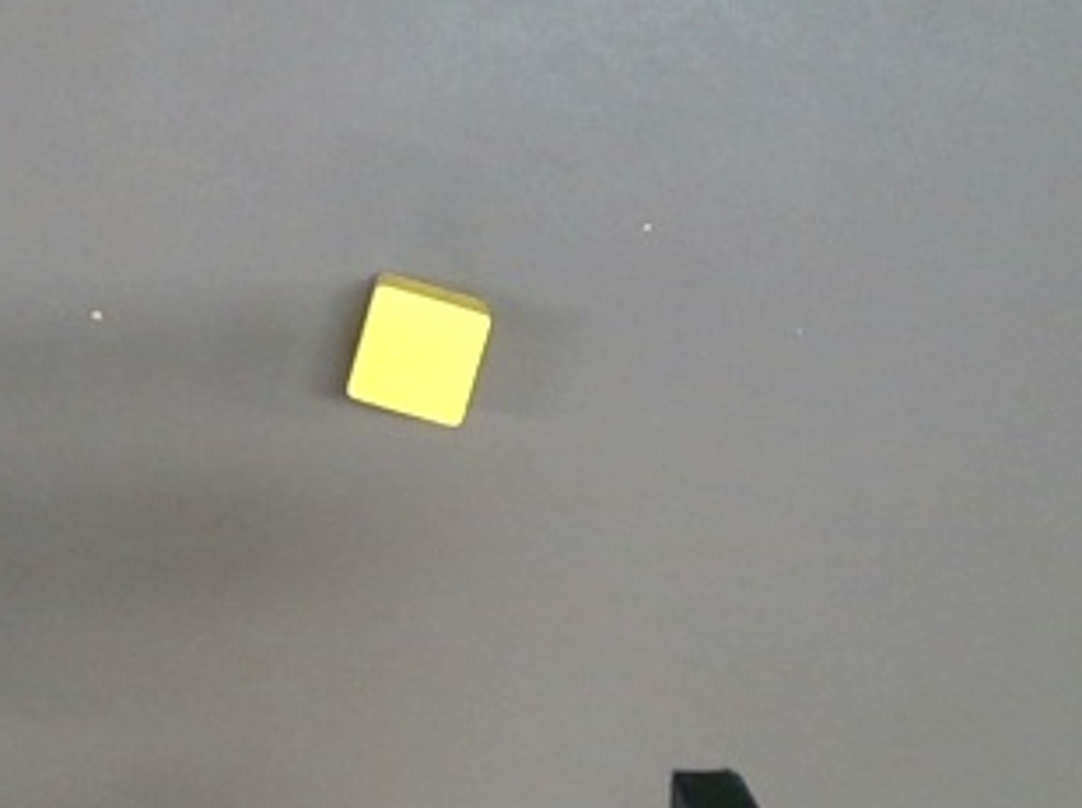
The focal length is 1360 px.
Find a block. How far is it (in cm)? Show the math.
Position in the image: (421, 355)
Opposite edges: (403, 417), (436, 285)
Size in pixels = sqrt((436 - 403)**2 + (417 - 285)**2) = 136 px
Actual size ~ 5.6 cm
Distance from the camera = focal length * actual size / size in pixels = 1360 * 5.6 / 136 = 56.0 cm
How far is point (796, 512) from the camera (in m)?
0.607
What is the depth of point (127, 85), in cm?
59.2
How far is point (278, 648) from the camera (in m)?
0.628
